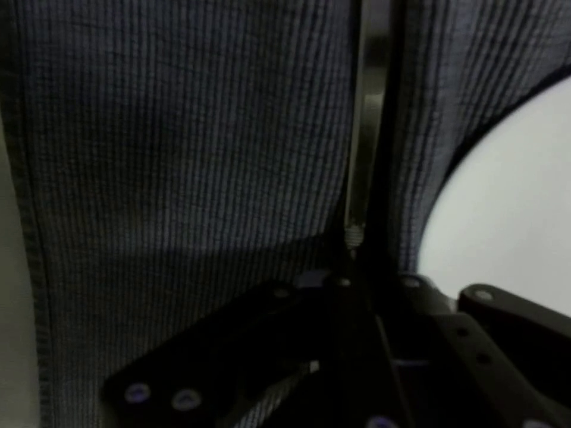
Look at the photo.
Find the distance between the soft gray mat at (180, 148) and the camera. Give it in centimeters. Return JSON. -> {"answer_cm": 15.5}
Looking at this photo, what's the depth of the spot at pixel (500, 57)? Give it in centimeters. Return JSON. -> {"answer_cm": 12.9}
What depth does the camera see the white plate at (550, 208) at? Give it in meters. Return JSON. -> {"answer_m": 0.148}
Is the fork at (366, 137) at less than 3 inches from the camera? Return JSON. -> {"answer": false}
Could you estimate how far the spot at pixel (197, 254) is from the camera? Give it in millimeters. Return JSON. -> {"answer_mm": 168}
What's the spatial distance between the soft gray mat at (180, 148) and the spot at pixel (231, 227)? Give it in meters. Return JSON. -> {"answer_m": 0.034}
